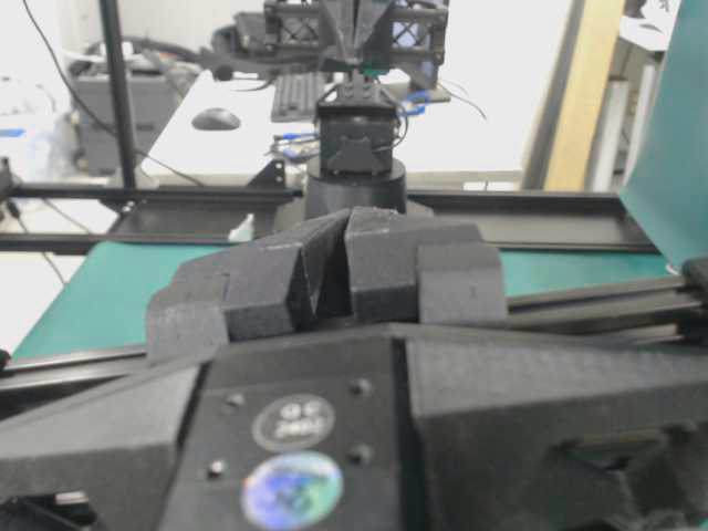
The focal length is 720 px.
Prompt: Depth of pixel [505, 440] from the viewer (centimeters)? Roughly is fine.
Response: about 9 centimeters

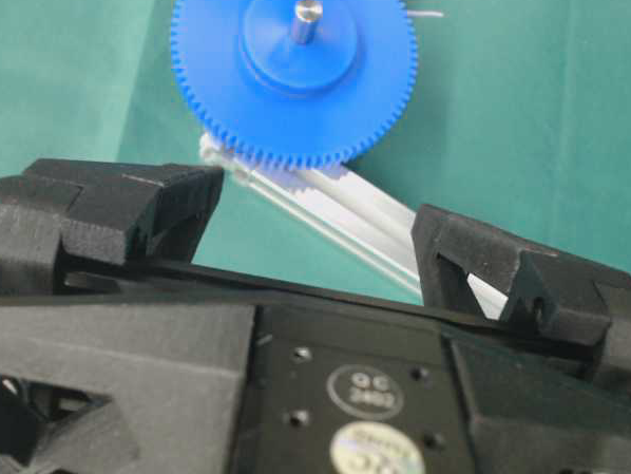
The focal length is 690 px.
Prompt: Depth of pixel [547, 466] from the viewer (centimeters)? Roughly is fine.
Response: about 9 centimeters

